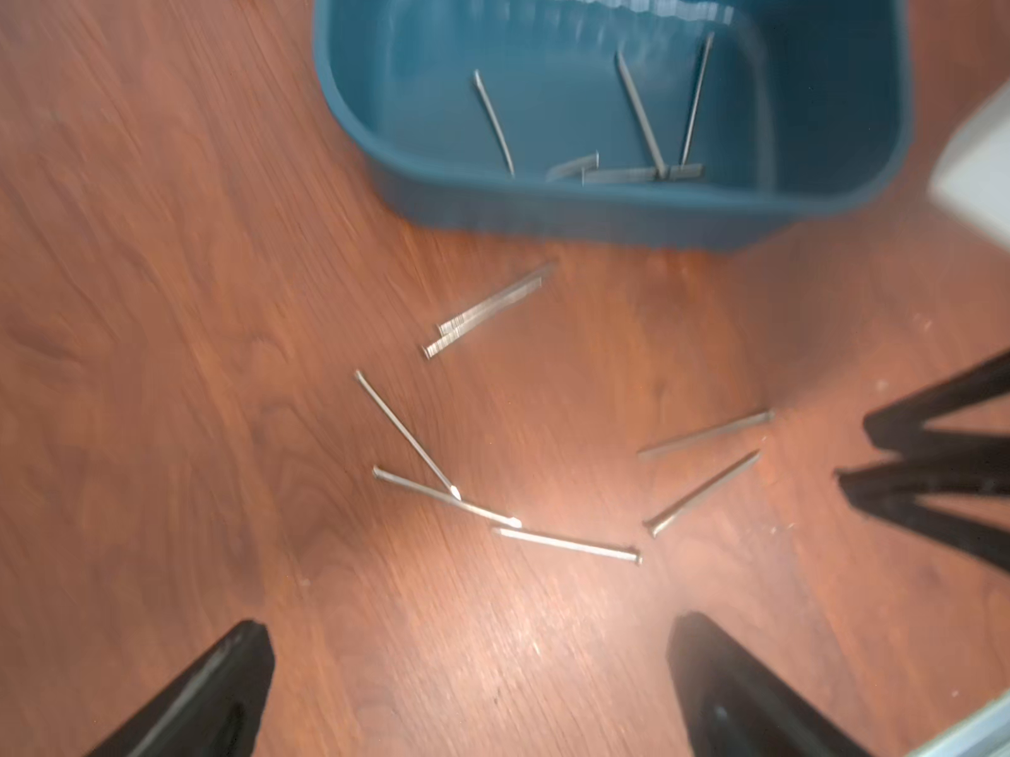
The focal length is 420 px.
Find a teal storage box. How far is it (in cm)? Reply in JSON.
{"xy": [600, 216], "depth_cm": 18.9}
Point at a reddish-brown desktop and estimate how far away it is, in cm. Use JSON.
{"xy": [75, 327], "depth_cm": 20.1}
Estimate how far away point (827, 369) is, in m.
0.233
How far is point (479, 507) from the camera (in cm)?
20.8
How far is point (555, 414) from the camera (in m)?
0.218
